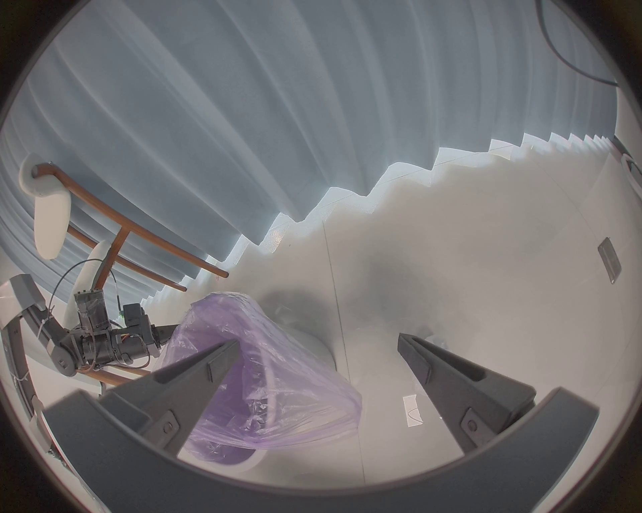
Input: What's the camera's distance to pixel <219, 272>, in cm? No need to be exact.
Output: It's about 59 centimeters away.
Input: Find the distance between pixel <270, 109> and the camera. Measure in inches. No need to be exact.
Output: Roughly 12 inches.
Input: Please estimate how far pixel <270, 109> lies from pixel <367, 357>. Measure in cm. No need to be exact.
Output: About 56 centimeters, straight-line.
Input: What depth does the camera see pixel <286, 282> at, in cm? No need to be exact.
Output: About 49 centimeters.
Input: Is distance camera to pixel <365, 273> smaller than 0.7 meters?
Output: yes
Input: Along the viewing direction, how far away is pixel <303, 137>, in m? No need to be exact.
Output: Depth: 0.39 meters.
